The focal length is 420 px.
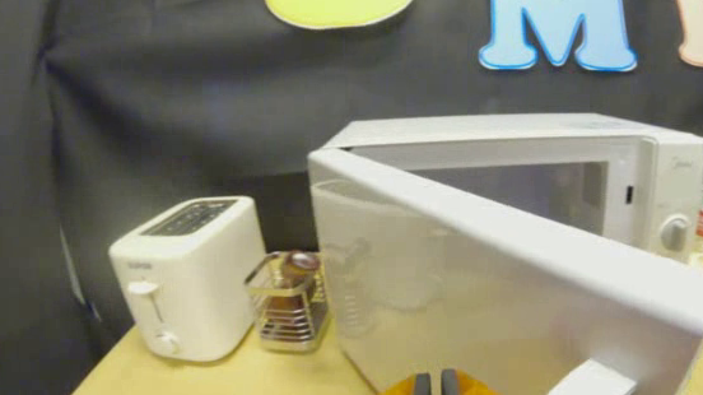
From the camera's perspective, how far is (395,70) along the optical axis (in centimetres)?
69.9

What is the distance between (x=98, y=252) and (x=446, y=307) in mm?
855

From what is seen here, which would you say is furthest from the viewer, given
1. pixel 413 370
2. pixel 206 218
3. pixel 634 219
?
pixel 206 218

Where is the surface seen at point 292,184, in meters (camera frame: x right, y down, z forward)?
(-0.109, -0.027, 0.736)

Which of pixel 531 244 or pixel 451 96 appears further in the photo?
pixel 451 96

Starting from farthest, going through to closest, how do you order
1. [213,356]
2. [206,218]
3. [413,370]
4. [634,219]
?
[206,218]
[213,356]
[634,219]
[413,370]

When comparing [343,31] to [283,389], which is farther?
[343,31]

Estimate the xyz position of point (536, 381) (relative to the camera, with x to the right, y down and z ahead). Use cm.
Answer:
(7.2, 8.7, 13.8)

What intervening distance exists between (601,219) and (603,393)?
349mm

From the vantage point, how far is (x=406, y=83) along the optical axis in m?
0.705

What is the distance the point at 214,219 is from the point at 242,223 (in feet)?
0.205

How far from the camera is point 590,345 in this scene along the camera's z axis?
11.1 centimetres

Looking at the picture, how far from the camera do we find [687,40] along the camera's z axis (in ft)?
2.075

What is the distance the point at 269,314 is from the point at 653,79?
0.897 metres

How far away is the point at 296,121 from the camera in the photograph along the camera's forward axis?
0.717 meters

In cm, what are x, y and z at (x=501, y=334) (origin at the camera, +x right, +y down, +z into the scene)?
(6.1, 6.7, 15.5)

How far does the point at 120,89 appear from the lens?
696 millimetres

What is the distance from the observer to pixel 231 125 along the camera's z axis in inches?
28.19

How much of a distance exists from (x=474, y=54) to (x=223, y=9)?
486 mm

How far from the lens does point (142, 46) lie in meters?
0.681

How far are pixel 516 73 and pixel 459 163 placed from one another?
45.7 cm

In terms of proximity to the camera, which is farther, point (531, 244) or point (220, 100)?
point (220, 100)

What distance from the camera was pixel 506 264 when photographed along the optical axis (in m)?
0.145
